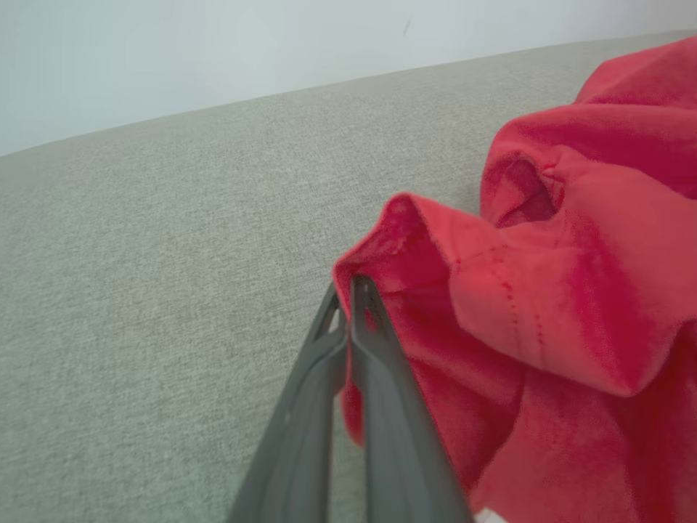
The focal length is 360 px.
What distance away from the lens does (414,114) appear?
0.262 m

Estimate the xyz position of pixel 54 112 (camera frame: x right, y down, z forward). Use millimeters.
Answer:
(-371, -188, 432)

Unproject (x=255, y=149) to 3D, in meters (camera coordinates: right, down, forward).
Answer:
(-0.063, -0.076, 0.243)

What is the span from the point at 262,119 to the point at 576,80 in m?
0.260

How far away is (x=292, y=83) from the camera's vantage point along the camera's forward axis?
1.610 feet

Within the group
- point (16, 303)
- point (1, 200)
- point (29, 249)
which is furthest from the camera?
point (1, 200)

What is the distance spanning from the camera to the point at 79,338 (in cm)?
14.8

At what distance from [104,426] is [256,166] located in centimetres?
16.2

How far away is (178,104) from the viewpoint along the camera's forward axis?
0.468 meters

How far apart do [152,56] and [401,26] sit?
32.1 centimetres

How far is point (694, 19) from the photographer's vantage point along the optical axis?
571 mm

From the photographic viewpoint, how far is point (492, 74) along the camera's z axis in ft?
1.047

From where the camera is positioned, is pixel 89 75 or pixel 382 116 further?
pixel 89 75

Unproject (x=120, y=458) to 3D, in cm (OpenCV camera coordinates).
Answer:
(-8.0, 6.9, 11.7)

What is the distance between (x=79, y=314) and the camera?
6.15 inches

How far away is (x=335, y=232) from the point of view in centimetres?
17.9

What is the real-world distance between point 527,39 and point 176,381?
0.652 metres

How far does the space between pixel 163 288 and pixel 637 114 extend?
0.701ft

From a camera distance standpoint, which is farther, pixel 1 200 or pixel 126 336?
pixel 1 200

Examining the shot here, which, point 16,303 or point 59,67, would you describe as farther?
point 59,67

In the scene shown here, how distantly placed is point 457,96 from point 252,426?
27.6 cm

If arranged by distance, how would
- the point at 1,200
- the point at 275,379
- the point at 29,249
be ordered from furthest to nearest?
the point at 1,200
the point at 29,249
the point at 275,379

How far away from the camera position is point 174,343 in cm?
14.3
